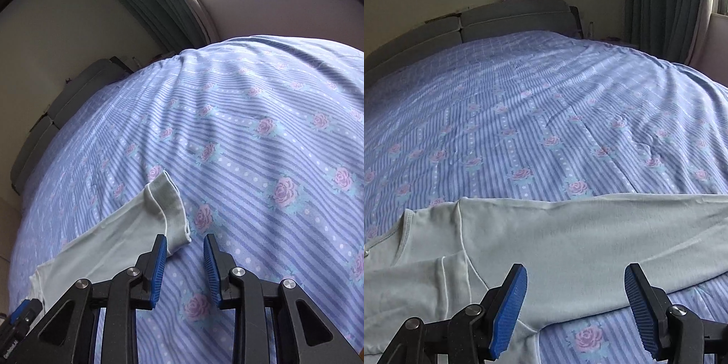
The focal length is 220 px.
Check which of the bed at (x=578, y=112) and the pale shirt at (x=492, y=256) is farther from the camera. Return JSON. Answer: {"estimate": "bed"}
Is distance camera to the surface at (x=561, y=355) smaller than 0.2 m? Return JSON. Answer: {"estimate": true}
Tell me the distance from the camera to the surface at (x=666, y=260). Answer in metres. Return JSON. Answer: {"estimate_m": 0.160}
In terms of depth, which comes first from the camera: the surface at (x=510, y=75) or the surface at (x=715, y=279)? Return JSON. Answer: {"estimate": "surface at (x=715, y=279)"}
How much distance separates the camera from the surface at (x=697, y=130), in metres? Return JSON. Answer: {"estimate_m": 0.286}
Of the surface at (x=538, y=282) and the surface at (x=418, y=154), which sits deeper in the scene? Return JSON. Answer: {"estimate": "surface at (x=418, y=154)"}
